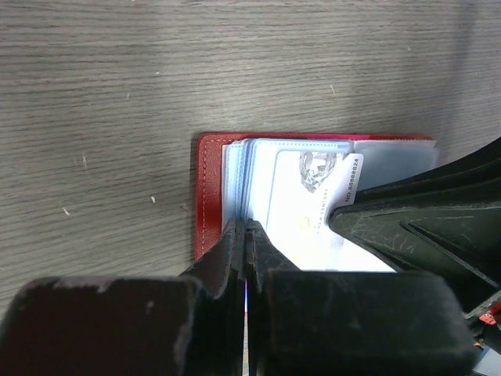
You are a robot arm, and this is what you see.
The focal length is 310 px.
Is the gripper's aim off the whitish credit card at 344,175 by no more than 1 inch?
no

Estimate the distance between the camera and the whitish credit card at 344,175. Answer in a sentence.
Looking through the camera, the whitish credit card at 344,175 is about 6.5 inches away.

